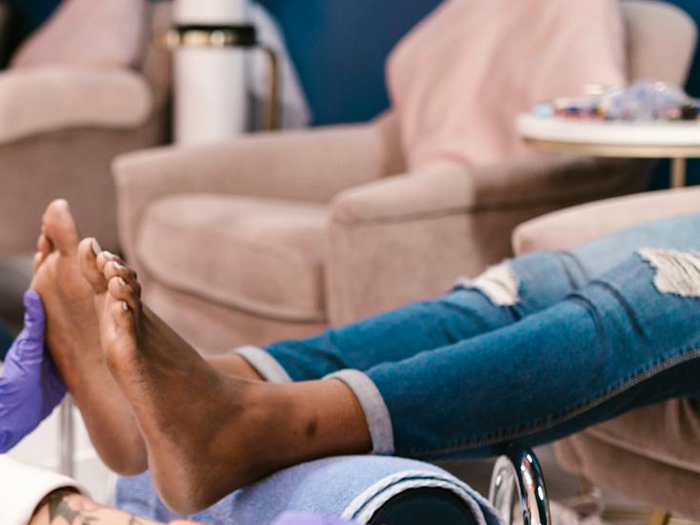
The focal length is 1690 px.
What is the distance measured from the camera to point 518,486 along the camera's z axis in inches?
53.3

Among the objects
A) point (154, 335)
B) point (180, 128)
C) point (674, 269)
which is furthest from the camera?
point (180, 128)

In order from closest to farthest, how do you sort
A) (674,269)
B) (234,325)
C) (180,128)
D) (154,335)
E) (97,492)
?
(154,335) < (674,269) < (97,492) < (234,325) < (180,128)

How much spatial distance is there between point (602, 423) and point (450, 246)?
0.79 metres

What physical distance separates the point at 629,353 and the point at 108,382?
628 millimetres

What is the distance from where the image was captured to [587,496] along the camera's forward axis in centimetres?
270

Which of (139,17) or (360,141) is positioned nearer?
(360,141)

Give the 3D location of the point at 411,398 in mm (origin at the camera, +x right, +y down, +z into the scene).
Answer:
(61, 137, 1706)

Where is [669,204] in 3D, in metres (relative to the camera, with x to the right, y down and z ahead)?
(0.48, -0.08, 2.64)

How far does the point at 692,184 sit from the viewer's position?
3591 mm

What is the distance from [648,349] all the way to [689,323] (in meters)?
0.07

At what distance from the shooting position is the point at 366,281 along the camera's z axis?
2.91 metres

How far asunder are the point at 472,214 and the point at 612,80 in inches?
17.6

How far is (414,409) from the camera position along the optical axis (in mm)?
1709

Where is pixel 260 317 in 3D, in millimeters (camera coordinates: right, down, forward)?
(-170, 104, 3218)

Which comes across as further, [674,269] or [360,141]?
[360,141]

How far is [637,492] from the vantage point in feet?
7.51

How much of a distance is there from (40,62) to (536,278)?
3.07m

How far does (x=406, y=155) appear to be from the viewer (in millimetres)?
3757

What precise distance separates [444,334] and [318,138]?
1882mm

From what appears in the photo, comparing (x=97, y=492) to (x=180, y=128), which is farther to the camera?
(x=180, y=128)

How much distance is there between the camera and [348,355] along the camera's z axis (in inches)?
73.1

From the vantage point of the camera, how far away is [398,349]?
191 cm
